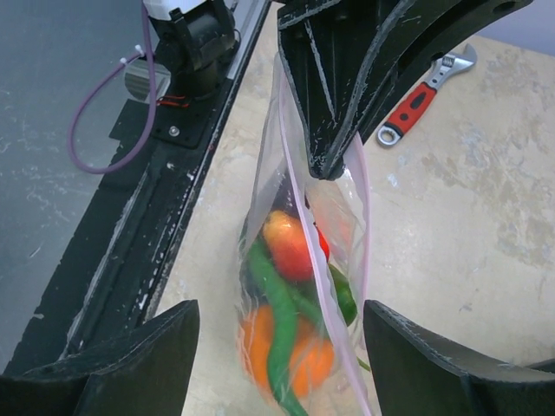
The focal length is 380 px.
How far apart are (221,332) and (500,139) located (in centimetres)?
49.8

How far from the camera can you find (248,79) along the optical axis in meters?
0.574

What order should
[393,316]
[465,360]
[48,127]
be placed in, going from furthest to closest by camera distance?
[48,127], [393,316], [465,360]

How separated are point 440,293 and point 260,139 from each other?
317 mm

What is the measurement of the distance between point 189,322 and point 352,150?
0.114m

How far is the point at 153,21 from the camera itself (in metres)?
0.426

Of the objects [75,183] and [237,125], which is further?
[237,125]

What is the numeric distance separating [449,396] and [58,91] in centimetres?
60.5

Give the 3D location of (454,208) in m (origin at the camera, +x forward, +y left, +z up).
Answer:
(0.519, -0.248, -0.001)

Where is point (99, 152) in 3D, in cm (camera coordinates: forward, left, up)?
(50.3, 23.6, 7.4)

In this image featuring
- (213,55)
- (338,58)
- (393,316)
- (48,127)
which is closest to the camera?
(393,316)

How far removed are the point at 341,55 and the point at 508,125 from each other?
0.528 meters

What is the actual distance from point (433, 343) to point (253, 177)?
43.8 centimetres

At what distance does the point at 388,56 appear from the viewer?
153 mm

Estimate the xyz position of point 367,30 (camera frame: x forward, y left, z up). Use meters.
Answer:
(0.160, -0.038, 0.076)

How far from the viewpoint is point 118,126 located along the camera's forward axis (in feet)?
1.699

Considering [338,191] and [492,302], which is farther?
[492,302]

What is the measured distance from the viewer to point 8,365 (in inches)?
15.84

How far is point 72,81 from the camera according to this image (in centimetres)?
53.8

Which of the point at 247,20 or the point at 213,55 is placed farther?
the point at 247,20

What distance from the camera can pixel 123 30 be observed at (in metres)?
0.579

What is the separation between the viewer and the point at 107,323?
16.88 inches

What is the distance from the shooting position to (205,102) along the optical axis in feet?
1.776
